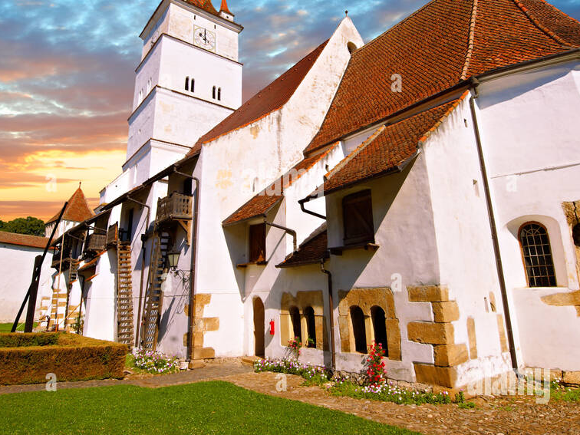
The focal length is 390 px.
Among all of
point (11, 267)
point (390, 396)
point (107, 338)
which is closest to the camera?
point (390, 396)

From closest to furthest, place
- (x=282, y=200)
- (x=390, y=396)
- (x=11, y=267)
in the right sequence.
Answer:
(x=390, y=396), (x=282, y=200), (x=11, y=267)

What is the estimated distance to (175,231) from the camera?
16960 mm

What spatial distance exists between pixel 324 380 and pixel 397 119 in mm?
8463

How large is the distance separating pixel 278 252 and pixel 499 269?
22.6ft

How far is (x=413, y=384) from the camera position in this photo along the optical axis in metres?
8.95

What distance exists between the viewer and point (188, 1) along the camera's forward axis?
99.3 feet

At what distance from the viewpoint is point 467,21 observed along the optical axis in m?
13.4

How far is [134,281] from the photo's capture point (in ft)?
67.3

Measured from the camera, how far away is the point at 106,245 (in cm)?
2384

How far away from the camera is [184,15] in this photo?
1181 inches

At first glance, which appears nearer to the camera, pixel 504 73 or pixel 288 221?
pixel 504 73

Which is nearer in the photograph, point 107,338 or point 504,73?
point 504,73

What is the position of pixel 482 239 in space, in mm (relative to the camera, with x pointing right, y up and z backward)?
(5133, -590, -10520)

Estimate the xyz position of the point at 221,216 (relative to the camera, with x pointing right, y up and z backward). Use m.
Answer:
(-2.76, 0.04, -15.53)

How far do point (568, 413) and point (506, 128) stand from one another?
7.18 meters

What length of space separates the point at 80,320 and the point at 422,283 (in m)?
25.4

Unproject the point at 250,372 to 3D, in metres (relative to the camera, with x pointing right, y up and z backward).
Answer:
(-1.34, -5.19, -13.05)

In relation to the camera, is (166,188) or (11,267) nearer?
(166,188)

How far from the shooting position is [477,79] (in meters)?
11.4

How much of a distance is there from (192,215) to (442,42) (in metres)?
11.1

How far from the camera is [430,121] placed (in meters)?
10.4

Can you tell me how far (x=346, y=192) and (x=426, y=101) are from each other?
3.97 m
